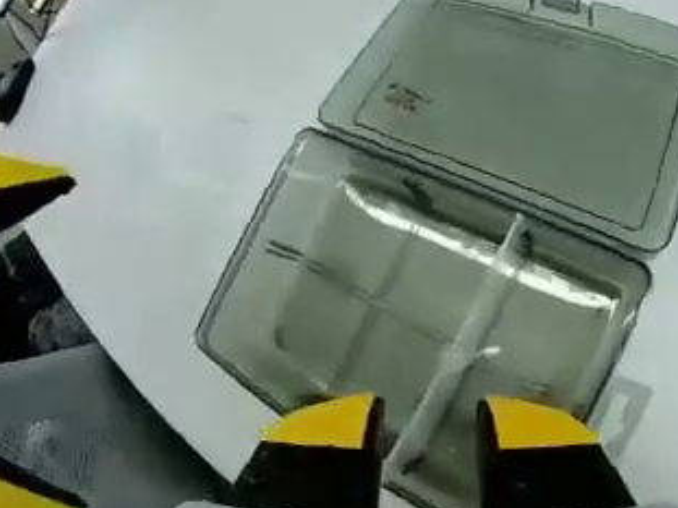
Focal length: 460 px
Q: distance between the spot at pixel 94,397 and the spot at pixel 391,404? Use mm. 218 mm.
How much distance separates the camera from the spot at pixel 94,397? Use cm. 28.8 cm.
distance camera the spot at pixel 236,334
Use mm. 232 mm.
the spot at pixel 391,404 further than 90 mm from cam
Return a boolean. True
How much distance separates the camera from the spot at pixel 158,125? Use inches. 13.3 in.
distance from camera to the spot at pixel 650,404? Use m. 0.158 m.
